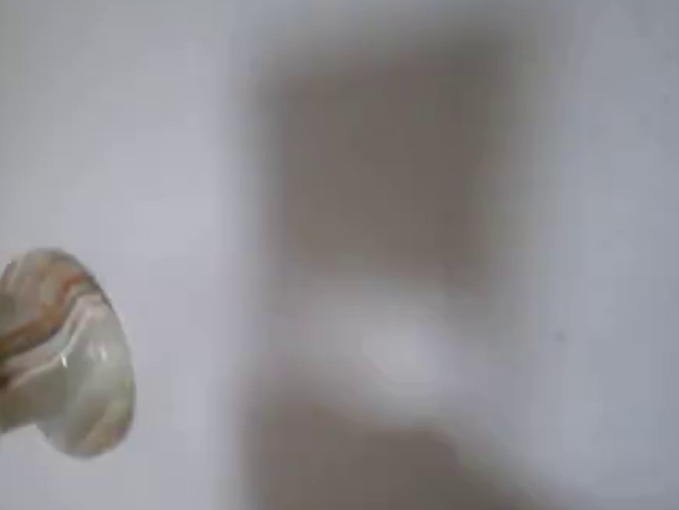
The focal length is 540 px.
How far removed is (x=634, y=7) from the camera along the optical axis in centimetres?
7.6

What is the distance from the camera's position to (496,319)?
9.0 cm

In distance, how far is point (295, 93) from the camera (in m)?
0.105

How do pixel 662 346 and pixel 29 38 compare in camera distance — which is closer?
pixel 662 346

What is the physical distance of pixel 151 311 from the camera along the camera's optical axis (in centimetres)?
14.0

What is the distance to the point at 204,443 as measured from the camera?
0.136 metres

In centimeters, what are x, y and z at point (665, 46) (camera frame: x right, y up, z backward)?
(3.7, 2.4, -7.5)

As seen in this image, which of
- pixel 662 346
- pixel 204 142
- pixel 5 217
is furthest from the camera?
pixel 5 217

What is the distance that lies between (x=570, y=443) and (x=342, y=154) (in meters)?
0.059

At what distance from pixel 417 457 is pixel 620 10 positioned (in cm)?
7.3

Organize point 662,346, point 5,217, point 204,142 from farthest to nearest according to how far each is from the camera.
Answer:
point 5,217 → point 204,142 → point 662,346

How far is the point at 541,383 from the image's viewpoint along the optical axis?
0.087m

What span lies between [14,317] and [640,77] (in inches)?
6.13

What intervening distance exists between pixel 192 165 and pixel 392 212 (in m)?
0.051

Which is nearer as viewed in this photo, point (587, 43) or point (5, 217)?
point (587, 43)

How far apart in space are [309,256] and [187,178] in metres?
0.038

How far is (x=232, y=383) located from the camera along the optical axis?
12.6cm

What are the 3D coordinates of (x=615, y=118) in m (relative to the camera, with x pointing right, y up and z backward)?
(0.034, 0.016, -0.079)

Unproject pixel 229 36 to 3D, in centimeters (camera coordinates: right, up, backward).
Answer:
(-2.2, 4.2, -11.2)

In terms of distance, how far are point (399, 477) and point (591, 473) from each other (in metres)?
0.033

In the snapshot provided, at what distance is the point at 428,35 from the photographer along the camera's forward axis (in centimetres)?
9.0

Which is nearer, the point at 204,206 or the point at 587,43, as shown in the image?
the point at 587,43

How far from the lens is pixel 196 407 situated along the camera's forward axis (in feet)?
0.445
